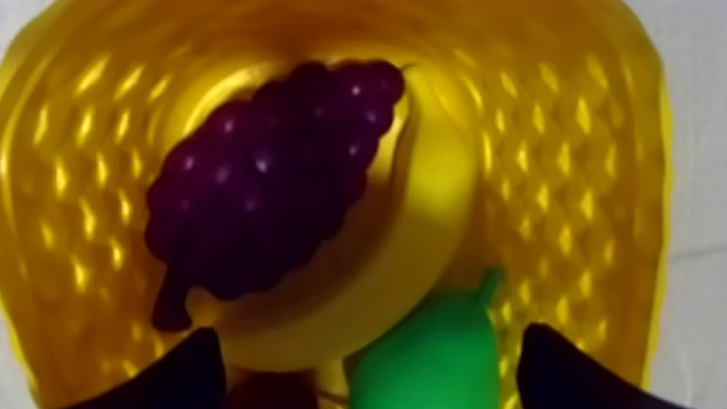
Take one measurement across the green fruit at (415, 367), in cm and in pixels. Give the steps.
Physical size ≈ 5.3 cm
Endpoints: (356, 366), (496, 370)
Size in pixels = √((496 − 356)² + (370 − 366)²) = 140 px
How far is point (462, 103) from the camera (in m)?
0.198
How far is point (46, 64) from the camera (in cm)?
8.6
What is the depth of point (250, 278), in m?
0.169
